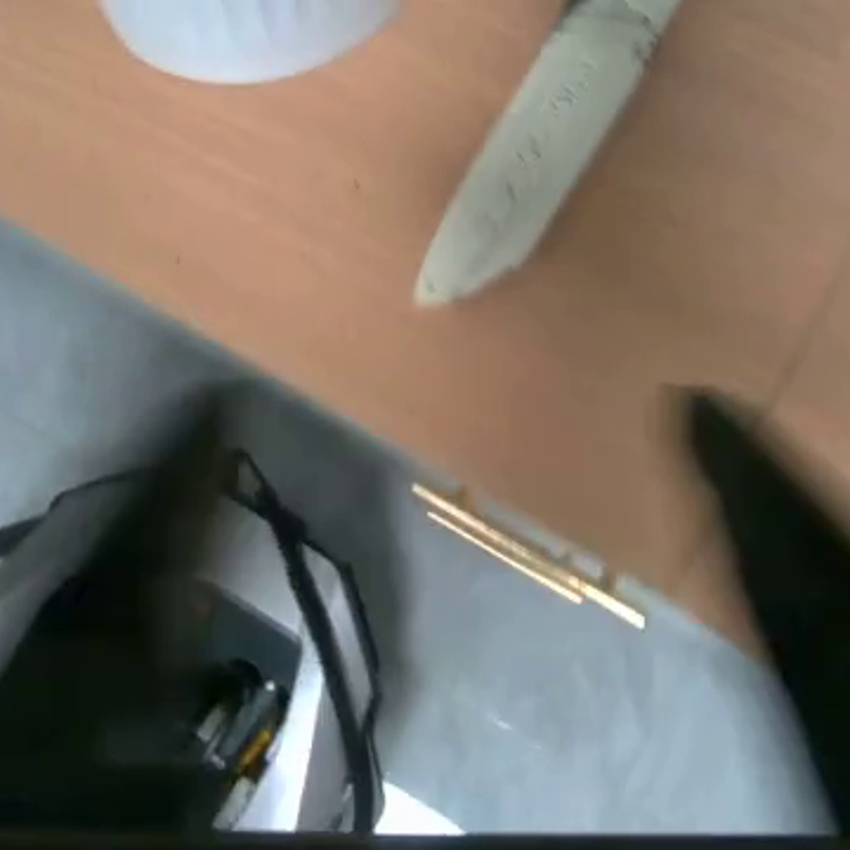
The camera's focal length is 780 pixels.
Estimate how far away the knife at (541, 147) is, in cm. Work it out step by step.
True size ~ 4.3 cm
Edges: (499, 121), (583, 173)
Apparent size = sqrt((583 - 499)**2 + (173 - 121)**2) = 99 px
Distance from the camera = focal length * true size / apparent size = 780 * 4.3 / 99 = 33.9 cm
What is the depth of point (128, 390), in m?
1.14
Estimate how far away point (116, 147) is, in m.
0.34
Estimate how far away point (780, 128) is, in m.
0.32
